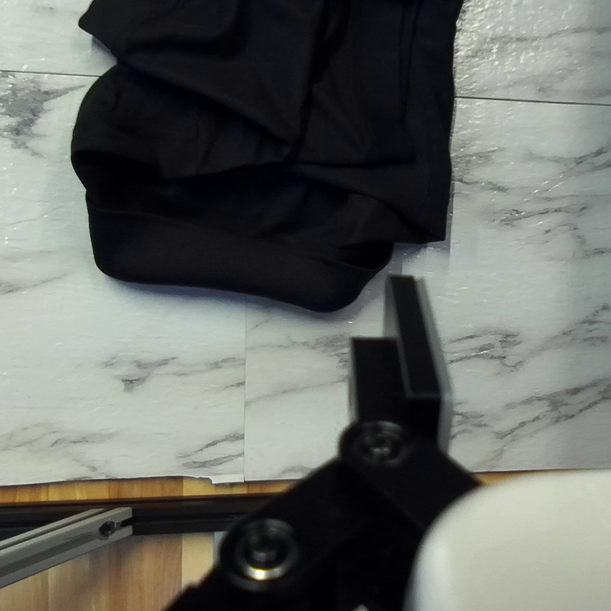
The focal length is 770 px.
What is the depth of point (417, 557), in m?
0.077
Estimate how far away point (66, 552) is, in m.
0.470
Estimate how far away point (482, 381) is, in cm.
57.5
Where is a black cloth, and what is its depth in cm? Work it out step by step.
Position in the image: (264, 129)
Endpoints: (115, 66), (451, 110)
Size in pixels = sqrt((451 - 115)**2 + (110 - 66)**2) = 339 px
Actual size ~ 22.9 cm
Depth = focal length * actual size / size in pixels = 770 * 22.9 / 339 = 52.0 cm
